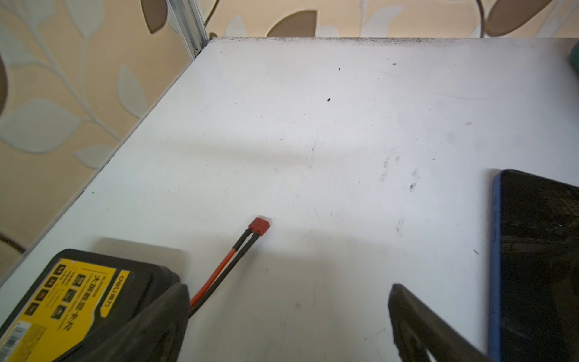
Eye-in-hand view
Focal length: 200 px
forward distance from fingertips along the approach axis to the blue-edged phone located at column 525, row 323: 0.6 centimetres
sideways move to the blue-edged phone located at column 525, row 323: right: 13.6 centimetres
required vertical fingertip shift to the blue-edged phone located at column 525, row 323, wrist frame: down: 3.3 centimetres
